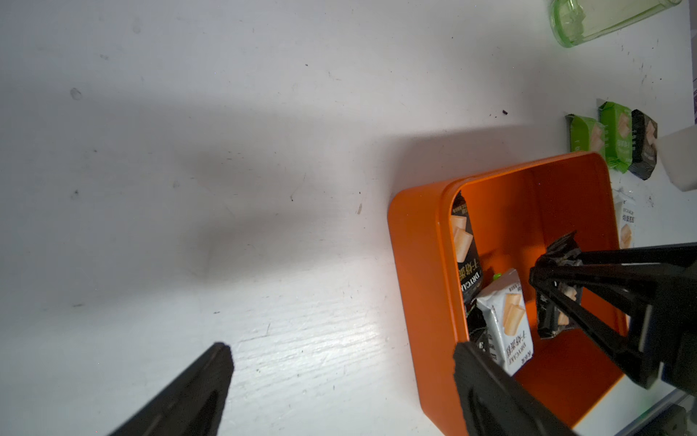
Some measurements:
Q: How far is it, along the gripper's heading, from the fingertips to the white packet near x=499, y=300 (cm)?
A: It's 7.7 centimetres.
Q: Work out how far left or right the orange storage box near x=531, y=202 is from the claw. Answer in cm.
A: 19.5 centimetres to the right, more or less.
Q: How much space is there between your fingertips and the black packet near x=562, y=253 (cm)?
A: approx 21.9 centimetres
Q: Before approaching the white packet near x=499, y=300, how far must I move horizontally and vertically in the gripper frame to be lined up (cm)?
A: You'd move 11.9 centimetres to the right and 5.2 centimetres down.
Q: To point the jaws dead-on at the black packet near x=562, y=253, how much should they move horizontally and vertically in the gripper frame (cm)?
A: In the gripper's own frame, pointing the fingers straight at the black packet near x=562, y=253 calls for a shift of 18.7 centimetres to the right and 3.5 centimetres down.
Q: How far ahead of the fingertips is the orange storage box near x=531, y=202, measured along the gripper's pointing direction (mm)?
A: 170 millimetres more.
